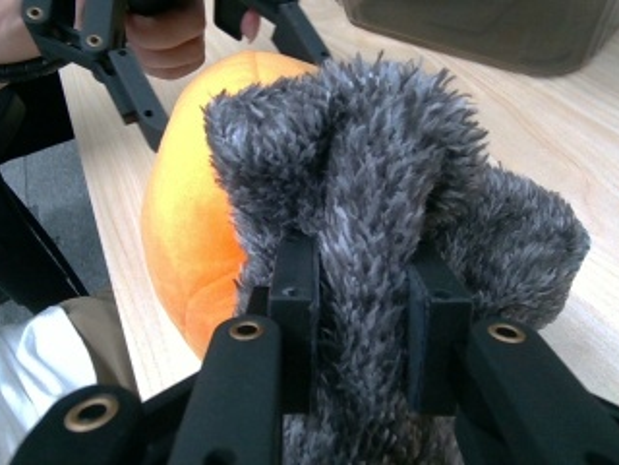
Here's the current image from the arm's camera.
Operator: Where along the depth axis is the grey fur located at (364, 165), counting from the camera (centimetres)? A rough figure will do. Just the number.
Robot: 8
Operator: Could you tell me how far apart point (523, 266) and point (378, 248) really are (centimetres)? A rough figure will do. Just the number.
Robot: 4
Operator: At what distance from the camera does point (409, 237) appear (centimetres)? A rough figure will do. Just the number.
Robot: 8
Operator: Report the point-to-point distance between point (134, 274) and the grey fur located at (364, 165). (in centimetres) A rough figure will do. Just the number.
Robot: 22
Operator: Find the distance between point (378, 248) and the camera. (in centimetres) A rough figure will do. Just the number.
Robot: 8
Operator: How far back from the lens is point (587, 378) (centimetres)? A rough figure will do. Just the number.
Robot: 17
Operator: Could you estimate how far point (523, 266) is from the camera (centimetres)? A rough figure will do. Just the number.
Robot: 9
Operator: Please report the distance between the lens and point (134, 274). (in centimetres) A rough figure will do. Just the number.
Robot: 26
